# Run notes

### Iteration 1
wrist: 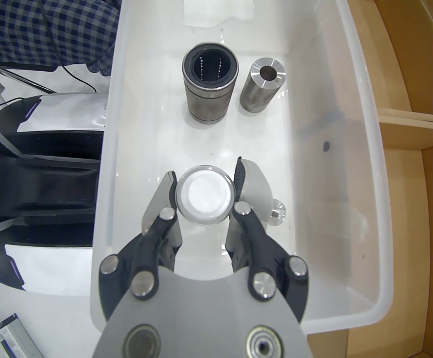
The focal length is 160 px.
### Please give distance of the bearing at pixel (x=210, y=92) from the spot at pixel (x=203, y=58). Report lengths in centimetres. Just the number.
4.0


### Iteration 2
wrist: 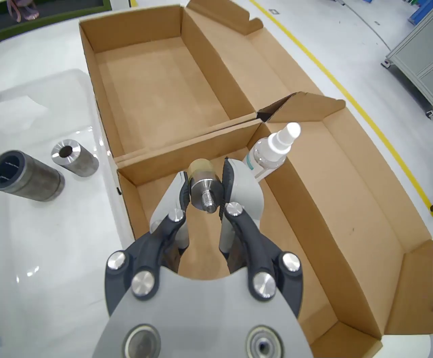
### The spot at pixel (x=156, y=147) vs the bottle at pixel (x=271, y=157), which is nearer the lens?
bottle at pixel (x=271, y=157)

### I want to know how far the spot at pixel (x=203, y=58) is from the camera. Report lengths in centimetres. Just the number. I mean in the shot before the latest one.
15.2

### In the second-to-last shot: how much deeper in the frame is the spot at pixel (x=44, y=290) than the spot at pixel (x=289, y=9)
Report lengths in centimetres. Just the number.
21.5

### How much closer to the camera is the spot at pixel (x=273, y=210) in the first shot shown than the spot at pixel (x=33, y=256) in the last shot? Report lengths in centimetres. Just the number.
5.6

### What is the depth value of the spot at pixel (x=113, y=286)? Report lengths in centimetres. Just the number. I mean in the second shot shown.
6.2

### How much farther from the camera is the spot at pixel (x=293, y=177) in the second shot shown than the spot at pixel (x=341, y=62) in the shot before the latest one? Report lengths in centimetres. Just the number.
9.6

